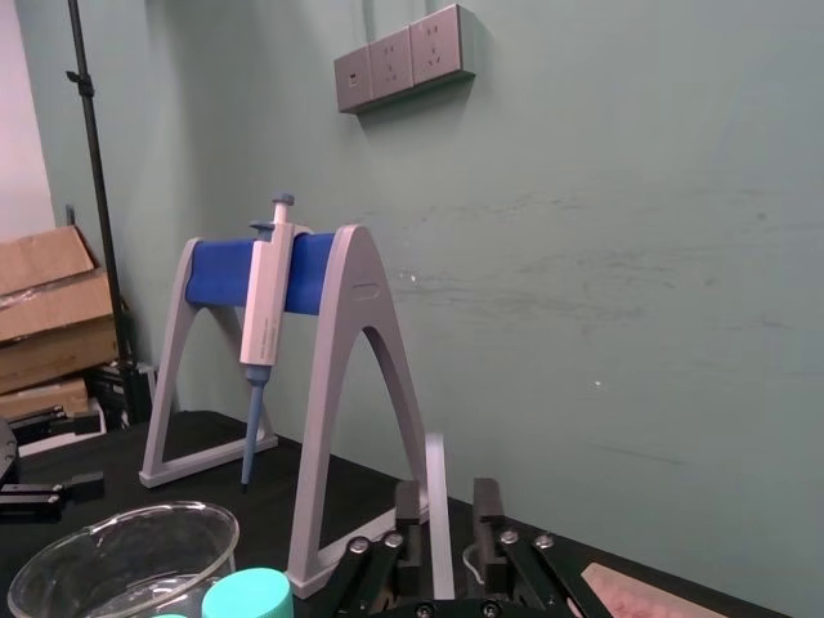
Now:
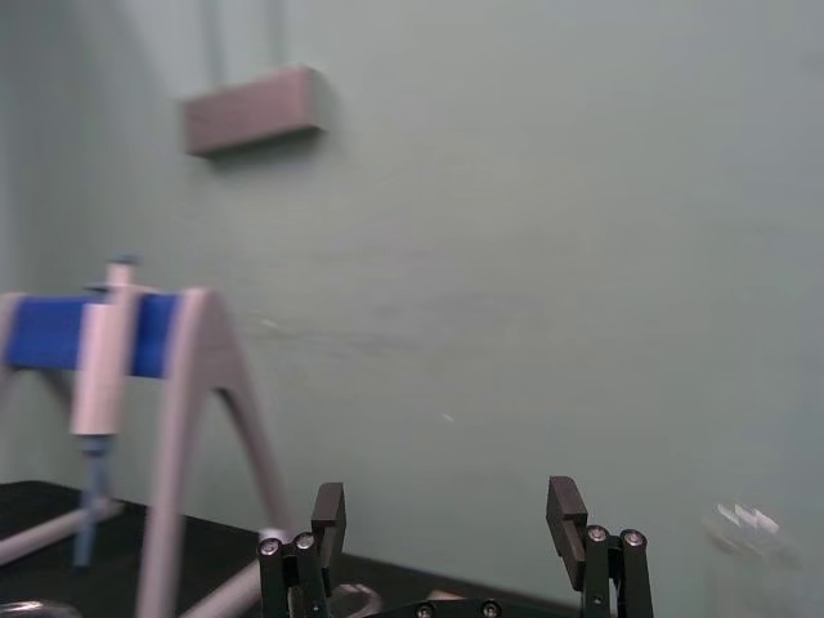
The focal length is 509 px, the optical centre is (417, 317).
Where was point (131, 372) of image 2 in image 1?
[288, 308]
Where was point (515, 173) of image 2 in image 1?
[696, 103]
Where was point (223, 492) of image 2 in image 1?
[366, 441]
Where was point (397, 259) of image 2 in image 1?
[549, 210]
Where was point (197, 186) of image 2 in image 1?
[349, 143]
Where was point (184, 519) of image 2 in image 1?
[330, 457]
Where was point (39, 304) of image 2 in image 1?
[212, 247]
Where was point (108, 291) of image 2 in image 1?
[268, 229]
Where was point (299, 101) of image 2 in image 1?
[450, 44]
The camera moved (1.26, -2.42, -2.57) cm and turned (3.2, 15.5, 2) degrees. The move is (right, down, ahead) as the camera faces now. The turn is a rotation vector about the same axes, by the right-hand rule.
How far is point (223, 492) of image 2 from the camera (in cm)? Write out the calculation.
In image 1: (366, 441)
Lens distortion: small
Corrected for the turn = (366, 441) rotated by (-3.2, -15.5, -2) degrees = (223, 486)
Shift in y = 486 - 492 = -6 px, too small to triangulate
Estimated depth ~ 94.7 cm
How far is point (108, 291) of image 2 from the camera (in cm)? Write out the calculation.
In image 1: (268, 229)
Lens distortion: small
Corrected for the turn = (268, 229) rotated by (-3.2, -15.5, -2) degrees = (100, 257)
Shift in y = 257 - 291 = -34 px
Pixels from centre = 257 - 317 = -60 px
Depth = (focal length * move down - pixels from centre * move ahead) / shift = (509 * (-2.42) - (-60) * (-2.57)) / (-34) = (-1231.78 - 154.2) / (-34) = -1385.98 / (-34) = 40.8 cm
